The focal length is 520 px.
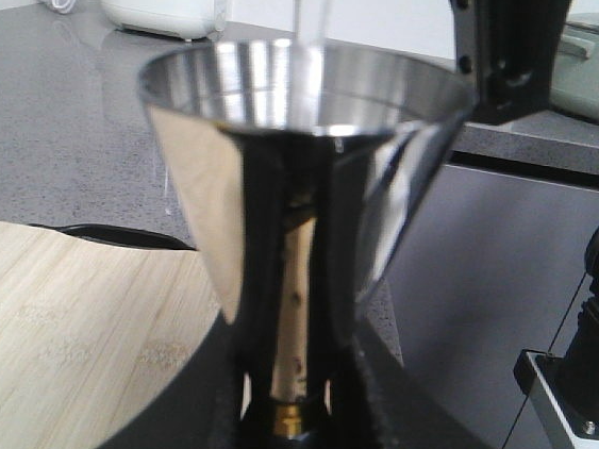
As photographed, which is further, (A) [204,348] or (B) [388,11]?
(B) [388,11]

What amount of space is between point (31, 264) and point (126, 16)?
735mm

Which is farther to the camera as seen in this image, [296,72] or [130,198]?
[130,198]

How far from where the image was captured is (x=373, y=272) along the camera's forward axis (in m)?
0.08

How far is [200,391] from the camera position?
3.01 inches

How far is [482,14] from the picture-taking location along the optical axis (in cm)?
11.6

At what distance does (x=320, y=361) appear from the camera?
88mm

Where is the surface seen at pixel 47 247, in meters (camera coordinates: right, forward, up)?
(-0.136, 0.284, -0.012)

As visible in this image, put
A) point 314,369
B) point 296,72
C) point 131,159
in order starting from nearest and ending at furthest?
1. point 314,369
2. point 296,72
3. point 131,159

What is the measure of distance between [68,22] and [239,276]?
0.98 metres

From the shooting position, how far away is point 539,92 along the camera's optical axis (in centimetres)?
12.3

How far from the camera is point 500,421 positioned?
0.92 metres

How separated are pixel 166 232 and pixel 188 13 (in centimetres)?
63.7

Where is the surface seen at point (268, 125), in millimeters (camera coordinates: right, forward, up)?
(-7, 114, 22)

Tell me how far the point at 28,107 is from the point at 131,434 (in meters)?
0.53

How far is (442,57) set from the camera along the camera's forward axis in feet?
3.88

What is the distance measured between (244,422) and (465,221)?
727mm

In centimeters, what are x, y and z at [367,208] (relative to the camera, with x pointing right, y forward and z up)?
(0.9, 6.7, 0.2)

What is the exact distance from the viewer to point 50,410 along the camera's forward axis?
197mm

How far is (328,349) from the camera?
8.6cm

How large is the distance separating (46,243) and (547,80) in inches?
10.21

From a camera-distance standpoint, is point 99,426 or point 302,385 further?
point 99,426

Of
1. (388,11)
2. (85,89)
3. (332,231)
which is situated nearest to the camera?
(332,231)
